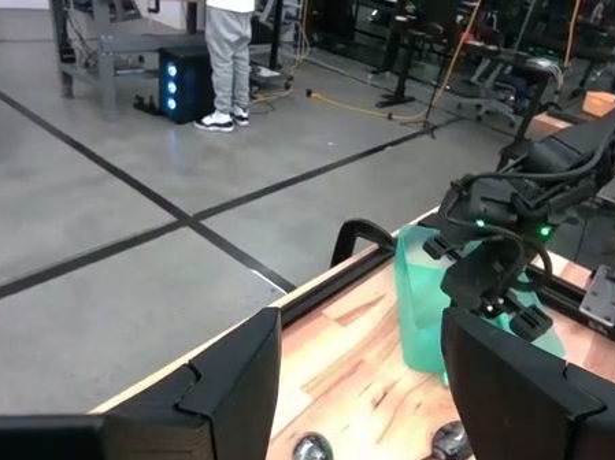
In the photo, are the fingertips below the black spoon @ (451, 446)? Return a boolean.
False.
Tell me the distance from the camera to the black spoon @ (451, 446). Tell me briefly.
About 44.8 cm.
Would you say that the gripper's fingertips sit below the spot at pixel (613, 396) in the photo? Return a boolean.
False.
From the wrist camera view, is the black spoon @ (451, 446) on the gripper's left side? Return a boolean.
false
